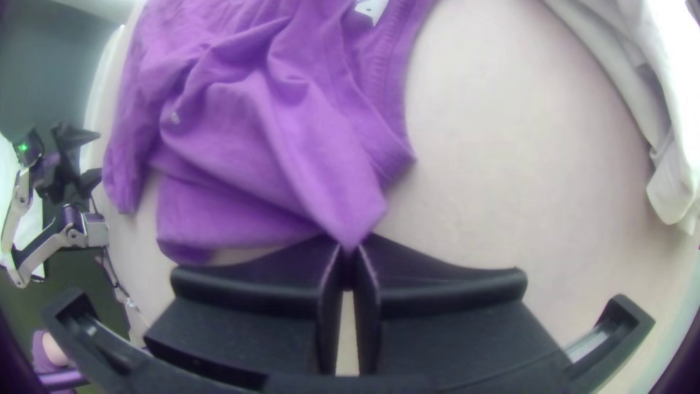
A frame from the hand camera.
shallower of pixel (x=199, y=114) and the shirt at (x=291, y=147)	The shirt at (x=291, y=147)
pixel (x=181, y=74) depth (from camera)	15.8 cm
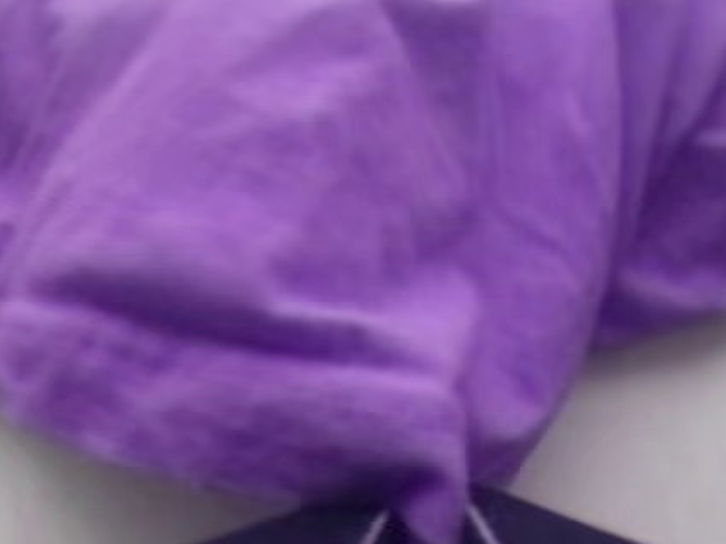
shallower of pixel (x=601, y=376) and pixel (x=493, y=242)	Pixel (x=493, y=242)
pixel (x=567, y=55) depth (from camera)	13.7 cm
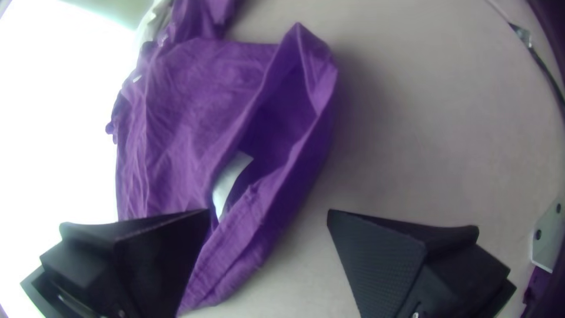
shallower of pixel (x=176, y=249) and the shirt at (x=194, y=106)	Pixel (x=176, y=249)
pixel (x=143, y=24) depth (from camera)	44.1 cm
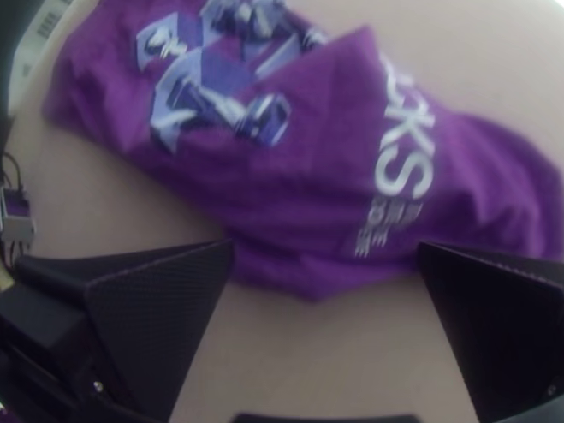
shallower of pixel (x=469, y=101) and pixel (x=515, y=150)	Pixel (x=515, y=150)
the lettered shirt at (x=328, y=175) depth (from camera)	13.7 cm
